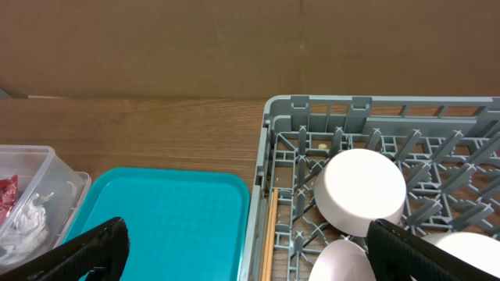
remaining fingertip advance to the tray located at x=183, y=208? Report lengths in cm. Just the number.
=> 27.3
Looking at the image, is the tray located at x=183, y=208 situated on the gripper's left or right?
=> left
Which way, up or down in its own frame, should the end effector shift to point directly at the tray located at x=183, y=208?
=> down
